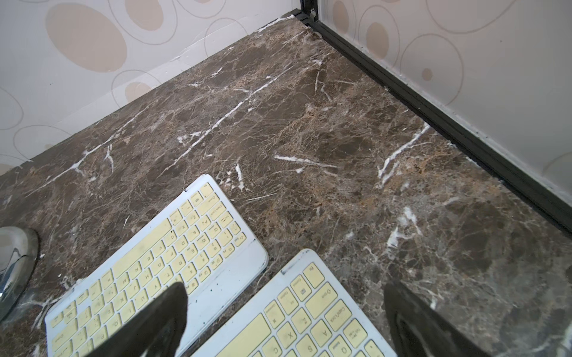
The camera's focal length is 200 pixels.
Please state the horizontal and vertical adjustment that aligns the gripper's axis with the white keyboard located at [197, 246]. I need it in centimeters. 10.4 cm to the left, then 8.4 cm down.
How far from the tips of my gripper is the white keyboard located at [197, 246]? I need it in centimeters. About 17.4 cm.
